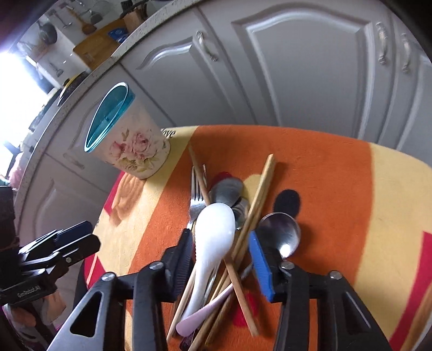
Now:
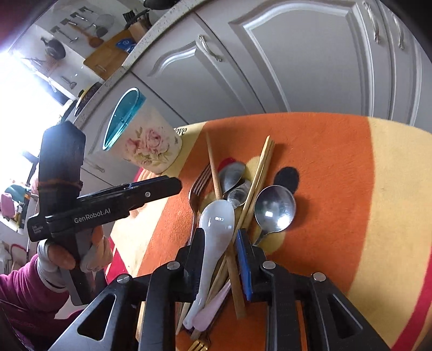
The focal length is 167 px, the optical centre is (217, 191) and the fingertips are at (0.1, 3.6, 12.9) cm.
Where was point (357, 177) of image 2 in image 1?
[357, 204]
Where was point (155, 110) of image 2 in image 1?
[144, 109]
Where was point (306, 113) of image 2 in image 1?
[309, 131]
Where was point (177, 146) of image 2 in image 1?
[165, 151]
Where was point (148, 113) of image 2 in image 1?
[137, 113]
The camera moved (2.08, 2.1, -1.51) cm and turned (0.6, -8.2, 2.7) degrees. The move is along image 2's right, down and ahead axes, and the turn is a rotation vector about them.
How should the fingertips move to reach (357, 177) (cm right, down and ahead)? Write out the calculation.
In image 1: (357, 204)
Lens distortion: too large to triangulate
Depth by eye ≈ 11.2 cm
Right of the camera ≈ 12.7 cm
Down from the camera ≈ -1.3 cm
From the fingertips = (right, down, depth) - fingertips = (12.7, -1.3, 11.2) - (0.1, 3.6, 12.9) = (12.6, -4.9, -1.7) cm
Would closing now pinch that exact spot? no
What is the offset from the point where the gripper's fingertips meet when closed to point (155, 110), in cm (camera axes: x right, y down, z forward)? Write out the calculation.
In image 1: (144, 109)
Lens distortion: too large to triangulate
Depth by eye ≈ 24.7 cm
Right of the camera ≈ -10.6 cm
Down from the camera ≈ -14.0 cm
From the fingertips = (right, down, depth) - fingertips = (-10.6, -14.0, 24.7) - (0.1, 3.6, 12.9) = (-10.7, -17.6, 11.8) cm
Would closing now pinch that exact spot? no
